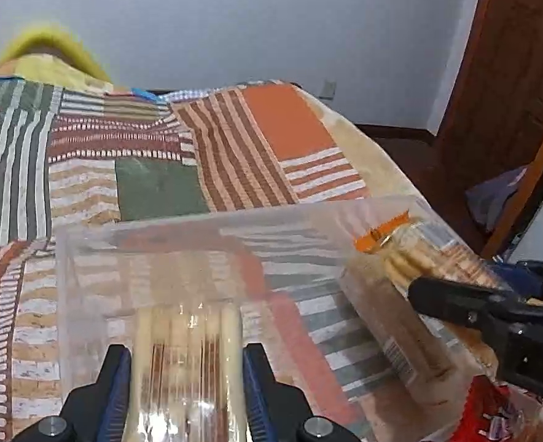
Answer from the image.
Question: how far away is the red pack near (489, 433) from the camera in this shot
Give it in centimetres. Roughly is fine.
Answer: 11 centimetres.

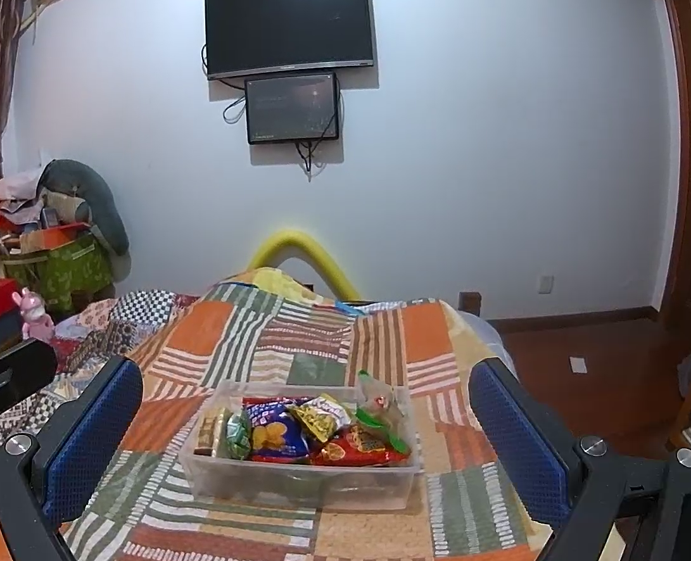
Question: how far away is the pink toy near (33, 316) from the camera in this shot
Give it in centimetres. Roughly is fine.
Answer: 92 centimetres.

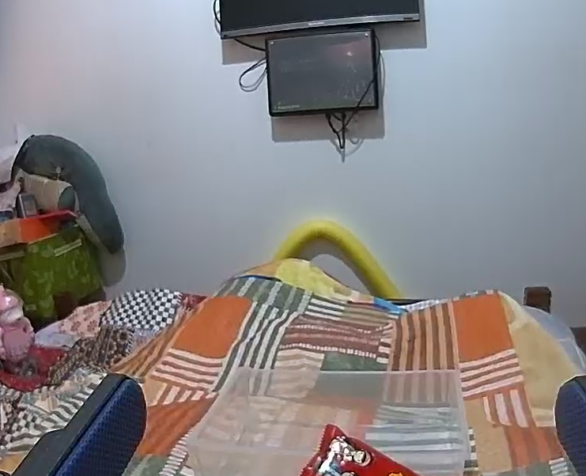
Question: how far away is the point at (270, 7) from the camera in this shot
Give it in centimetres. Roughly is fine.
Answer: 158 centimetres.

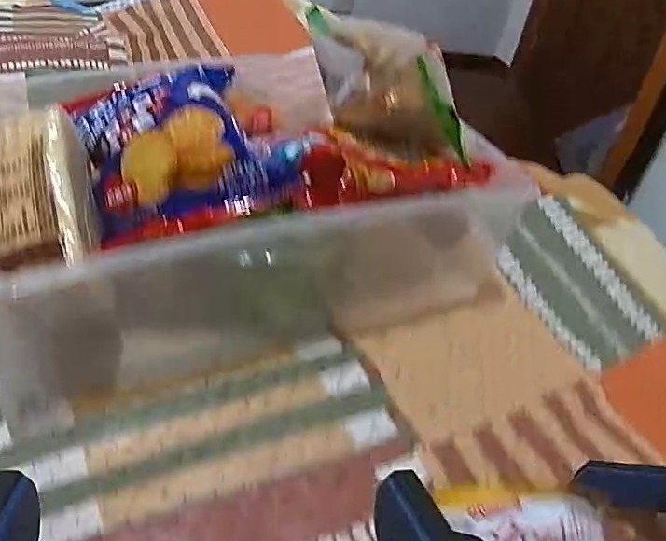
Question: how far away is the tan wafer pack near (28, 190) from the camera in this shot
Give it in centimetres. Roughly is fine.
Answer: 17 centimetres.

